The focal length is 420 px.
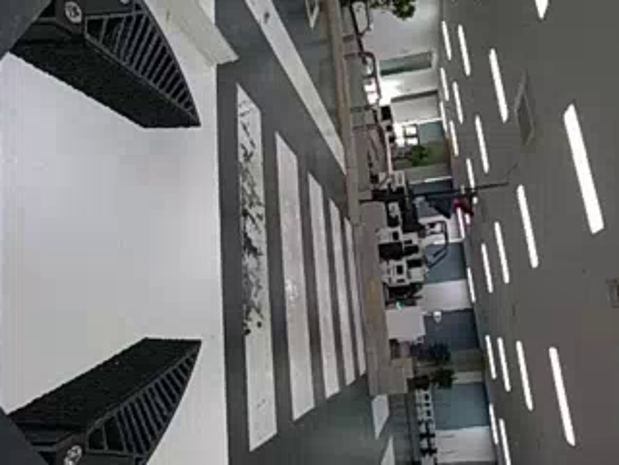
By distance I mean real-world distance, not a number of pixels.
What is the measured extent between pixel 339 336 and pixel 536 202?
3.23m

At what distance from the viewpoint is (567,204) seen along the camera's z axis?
432.7cm

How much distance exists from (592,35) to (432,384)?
12.08 meters

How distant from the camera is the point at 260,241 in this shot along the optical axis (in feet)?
9.41

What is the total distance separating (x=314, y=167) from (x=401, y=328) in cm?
507.6

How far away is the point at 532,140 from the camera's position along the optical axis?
529.3cm

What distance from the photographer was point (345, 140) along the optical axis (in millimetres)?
6951

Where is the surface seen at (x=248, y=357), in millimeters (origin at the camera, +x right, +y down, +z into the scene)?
(-343, 716, 2452)

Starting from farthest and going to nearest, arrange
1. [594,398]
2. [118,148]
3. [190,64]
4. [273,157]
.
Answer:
[594,398] → [273,157] → [190,64] → [118,148]

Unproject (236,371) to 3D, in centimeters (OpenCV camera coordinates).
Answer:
(-38.2, 74.0, 229.1)

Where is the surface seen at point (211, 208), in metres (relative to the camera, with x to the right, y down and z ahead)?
(-0.148, -0.037, 0.663)

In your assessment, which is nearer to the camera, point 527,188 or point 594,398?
point 594,398

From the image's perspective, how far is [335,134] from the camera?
6452 mm

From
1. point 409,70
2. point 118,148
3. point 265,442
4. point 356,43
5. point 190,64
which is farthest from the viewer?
point 409,70

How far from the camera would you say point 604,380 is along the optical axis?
12.902 feet

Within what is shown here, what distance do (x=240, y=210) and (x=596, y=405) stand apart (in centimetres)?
431.6

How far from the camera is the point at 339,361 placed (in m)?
4.59

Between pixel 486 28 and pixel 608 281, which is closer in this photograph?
pixel 608 281

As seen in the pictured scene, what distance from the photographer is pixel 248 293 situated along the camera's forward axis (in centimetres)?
257.2

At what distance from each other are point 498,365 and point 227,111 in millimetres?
10330

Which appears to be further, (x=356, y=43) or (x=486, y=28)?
(x=356, y=43)

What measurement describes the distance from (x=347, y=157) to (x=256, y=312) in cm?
473.4

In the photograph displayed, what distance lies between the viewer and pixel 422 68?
11.90 meters
